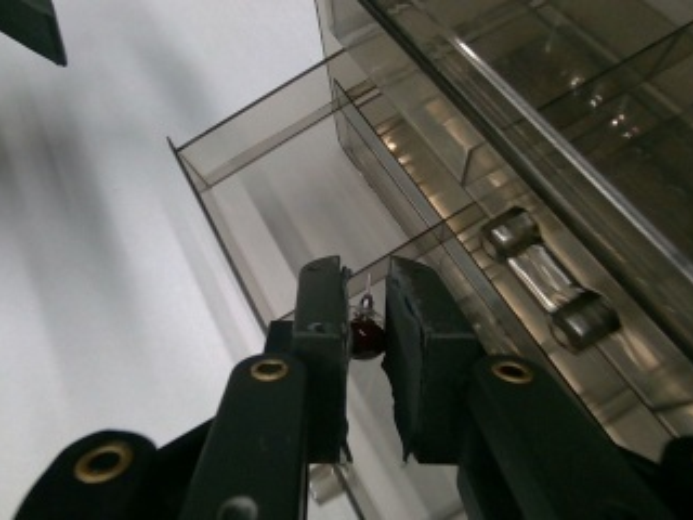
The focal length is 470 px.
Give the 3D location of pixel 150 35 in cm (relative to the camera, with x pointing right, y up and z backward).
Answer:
(-12.3, 14.0, -28.5)

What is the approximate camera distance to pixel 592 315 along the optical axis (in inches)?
4.08

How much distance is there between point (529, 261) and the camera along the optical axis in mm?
112

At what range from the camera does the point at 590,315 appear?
0.340 feet

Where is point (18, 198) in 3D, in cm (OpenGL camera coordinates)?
(-18.2, 3.4, -24.8)

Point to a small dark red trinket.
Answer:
(364, 332)

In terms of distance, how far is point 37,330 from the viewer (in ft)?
0.707

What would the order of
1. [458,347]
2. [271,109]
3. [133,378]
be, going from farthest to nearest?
[133,378]
[271,109]
[458,347]

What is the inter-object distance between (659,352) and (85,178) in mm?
262

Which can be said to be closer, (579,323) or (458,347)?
(458,347)

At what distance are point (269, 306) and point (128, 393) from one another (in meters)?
0.072

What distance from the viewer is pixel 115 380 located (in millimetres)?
202

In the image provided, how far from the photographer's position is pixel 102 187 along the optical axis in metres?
0.244

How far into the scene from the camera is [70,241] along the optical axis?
0.233 meters

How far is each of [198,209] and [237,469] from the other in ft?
0.656

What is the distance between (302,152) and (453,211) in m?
0.106

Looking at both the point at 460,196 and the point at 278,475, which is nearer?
the point at 278,475

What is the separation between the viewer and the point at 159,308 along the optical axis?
0.700ft
